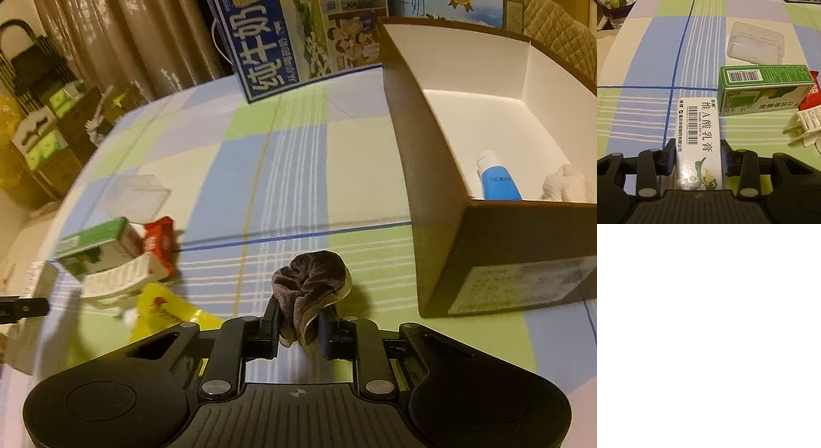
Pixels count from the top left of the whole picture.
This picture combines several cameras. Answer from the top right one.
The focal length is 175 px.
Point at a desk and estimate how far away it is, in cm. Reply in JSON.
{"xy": [647, 51], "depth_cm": 27.0}
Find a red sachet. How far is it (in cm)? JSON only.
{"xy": [812, 97], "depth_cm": 20.2}
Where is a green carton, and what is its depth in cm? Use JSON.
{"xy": [763, 90], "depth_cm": 17.6}
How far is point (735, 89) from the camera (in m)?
0.171
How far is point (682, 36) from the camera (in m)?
0.285
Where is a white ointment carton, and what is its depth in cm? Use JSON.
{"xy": [699, 137], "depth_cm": 14.3}
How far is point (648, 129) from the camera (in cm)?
20.6
